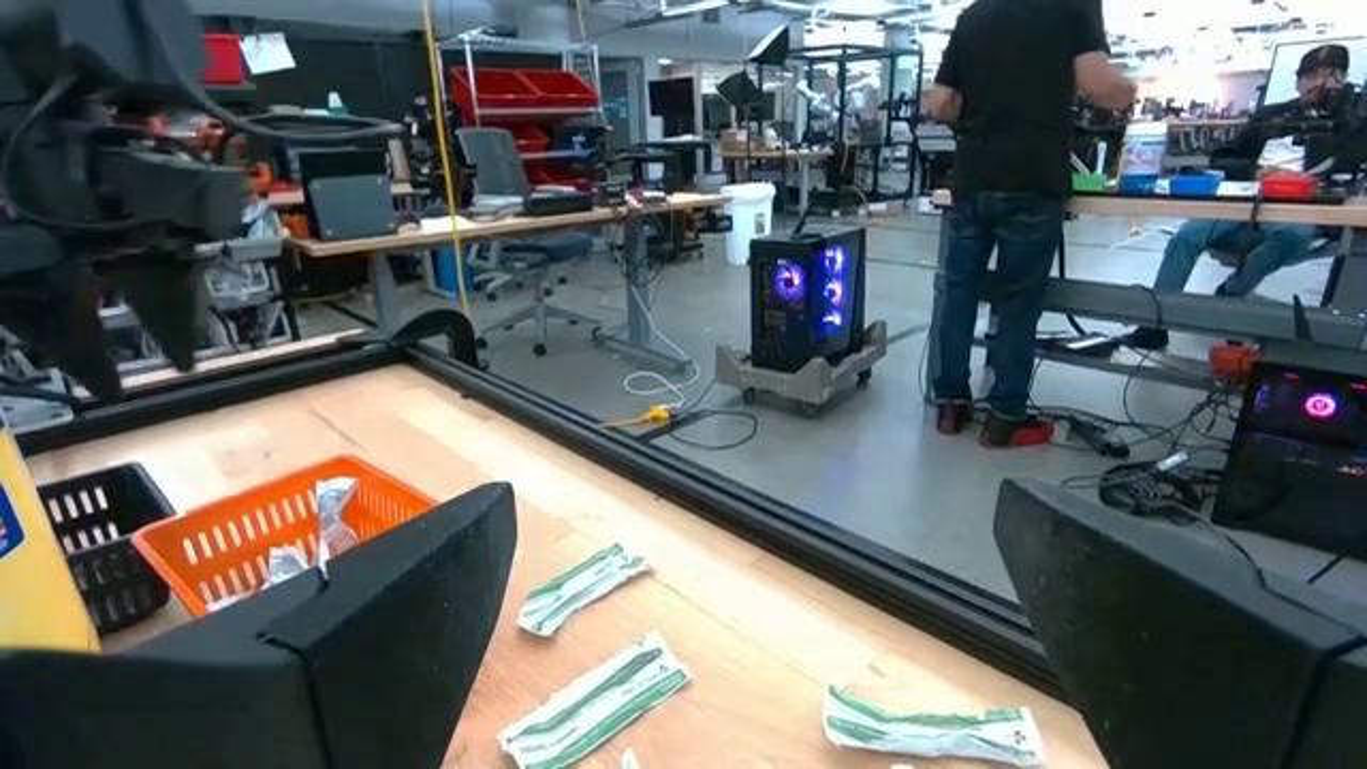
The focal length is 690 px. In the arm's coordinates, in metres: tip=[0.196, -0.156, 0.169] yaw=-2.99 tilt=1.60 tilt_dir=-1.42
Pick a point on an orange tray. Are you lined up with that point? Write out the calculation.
Orange tray: at (238, 541)
Where the gripper would land if lowered vertically: below the picture
Error right in the picture: about -0.259 m
Error up in the picture: about 0.224 m
Picture right, in the arm's axes = (cos(yaw), sin(yaw)) = (cos(-2.99), sin(-2.99)) = (-0.989, -0.151)
Picture up, in the arm's axes = (-sin(yaw), cos(yaw)) = (0.151, -0.989)
Move = error right * picture right + error up * picture up = -0.259 * (-0.989, -0.151) + 0.224 * (0.151, -0.989) = (0.290, -0.182) m
Target = tip + move = (0.196, -0.156) + (0.290, -0.182) = (0.486, -0.338) m
Length of the move = sqrt(0.290^2 + (-0.182)^2) = 0.342 m
Lined up (within 0.02 m)? 0.342 >= 0.02, so no
